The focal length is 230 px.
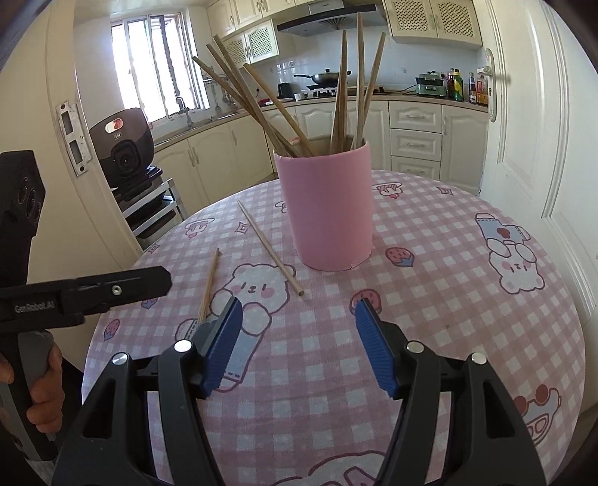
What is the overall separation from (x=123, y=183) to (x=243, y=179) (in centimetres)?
140.0

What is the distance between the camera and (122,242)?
0.339 meters

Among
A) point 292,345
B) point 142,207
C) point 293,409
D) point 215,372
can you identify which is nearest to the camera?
point 215,372

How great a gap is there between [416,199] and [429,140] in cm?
149.3

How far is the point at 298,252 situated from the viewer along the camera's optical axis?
0.231 m

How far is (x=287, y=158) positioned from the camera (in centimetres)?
15.9

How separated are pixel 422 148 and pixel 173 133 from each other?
2177 millimetres

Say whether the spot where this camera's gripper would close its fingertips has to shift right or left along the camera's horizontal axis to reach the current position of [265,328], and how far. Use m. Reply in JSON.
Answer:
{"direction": "left", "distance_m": 0.027}

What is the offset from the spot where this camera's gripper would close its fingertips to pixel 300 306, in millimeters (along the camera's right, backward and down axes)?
(0, -58, 16)

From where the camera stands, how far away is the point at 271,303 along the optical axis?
0.640 ft

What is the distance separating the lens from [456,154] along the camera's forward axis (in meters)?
1.295

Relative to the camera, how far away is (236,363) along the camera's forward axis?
15.2cm

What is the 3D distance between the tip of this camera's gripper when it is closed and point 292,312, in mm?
58

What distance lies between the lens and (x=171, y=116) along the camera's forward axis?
1733 millimetres

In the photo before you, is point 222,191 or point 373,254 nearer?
point 373,254

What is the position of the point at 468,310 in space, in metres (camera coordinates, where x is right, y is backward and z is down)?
(0.138, -0.144, 0.054)

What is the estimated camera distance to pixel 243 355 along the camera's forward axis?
0.516 feet

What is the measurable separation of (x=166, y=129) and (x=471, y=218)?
7.664 ft

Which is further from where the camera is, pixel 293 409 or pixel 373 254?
pixel 373 254

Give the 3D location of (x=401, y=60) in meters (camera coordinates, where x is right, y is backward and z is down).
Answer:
(0.917, -1.410, -1.632)

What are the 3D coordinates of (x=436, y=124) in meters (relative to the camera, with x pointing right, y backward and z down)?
(0.971, -1.256, -0.837)

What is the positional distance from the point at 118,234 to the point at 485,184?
104.3 centimetres

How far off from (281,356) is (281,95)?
2.571 m

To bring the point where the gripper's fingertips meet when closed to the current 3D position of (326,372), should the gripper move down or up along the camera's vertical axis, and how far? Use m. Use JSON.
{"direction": "down", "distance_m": 0.050}

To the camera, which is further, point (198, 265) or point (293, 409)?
point (198, 265)

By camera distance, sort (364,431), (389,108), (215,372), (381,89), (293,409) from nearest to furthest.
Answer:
(215,372)
(364,431)
(293,409)
(389,108)
(381,89)

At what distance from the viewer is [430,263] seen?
0.635 ft
